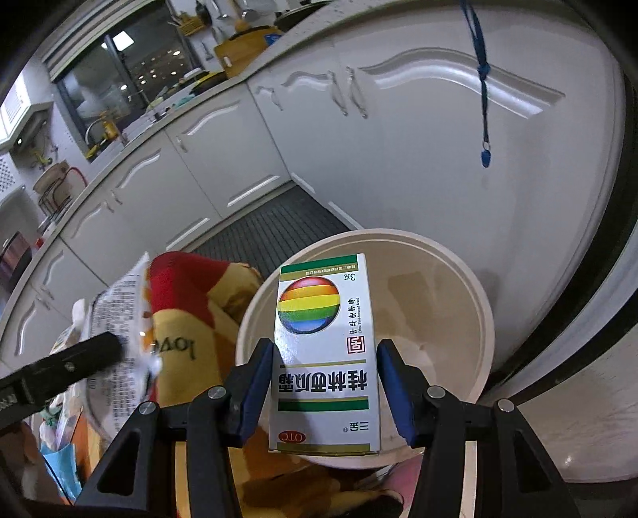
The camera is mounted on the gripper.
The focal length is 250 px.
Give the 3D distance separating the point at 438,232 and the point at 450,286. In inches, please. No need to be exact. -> That's roughly 7 inches.
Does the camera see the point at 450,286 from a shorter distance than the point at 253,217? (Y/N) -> Y
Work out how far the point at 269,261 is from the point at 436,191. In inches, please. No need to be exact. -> About 32 inches apart.
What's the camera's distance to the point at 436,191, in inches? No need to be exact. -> Depth: 13 inches.
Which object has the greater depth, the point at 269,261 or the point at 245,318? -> The point at 269,261 is the farther one.
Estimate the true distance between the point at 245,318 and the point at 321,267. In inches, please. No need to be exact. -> About 7 inches.
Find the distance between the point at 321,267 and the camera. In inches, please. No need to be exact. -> It's about 5 inches away.
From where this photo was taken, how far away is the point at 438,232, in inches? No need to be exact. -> Maybe 16 inches.
